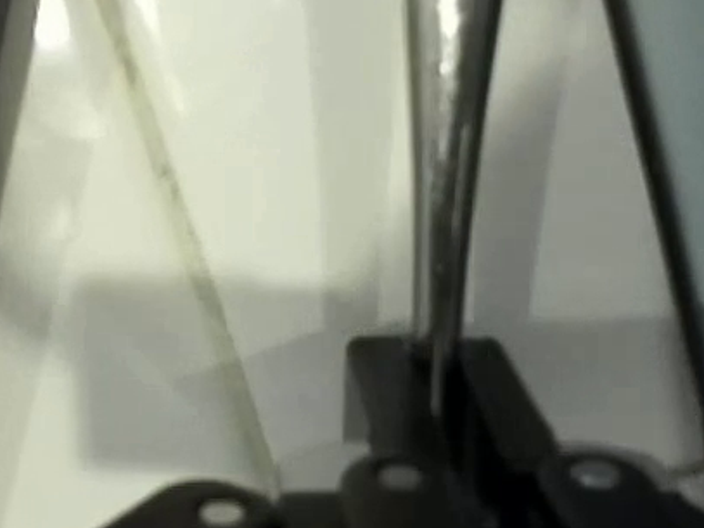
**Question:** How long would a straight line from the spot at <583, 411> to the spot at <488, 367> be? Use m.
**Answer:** 0.025 m

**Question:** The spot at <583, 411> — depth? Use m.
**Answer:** 0.178 m

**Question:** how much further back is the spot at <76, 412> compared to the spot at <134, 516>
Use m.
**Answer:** 0.054 m

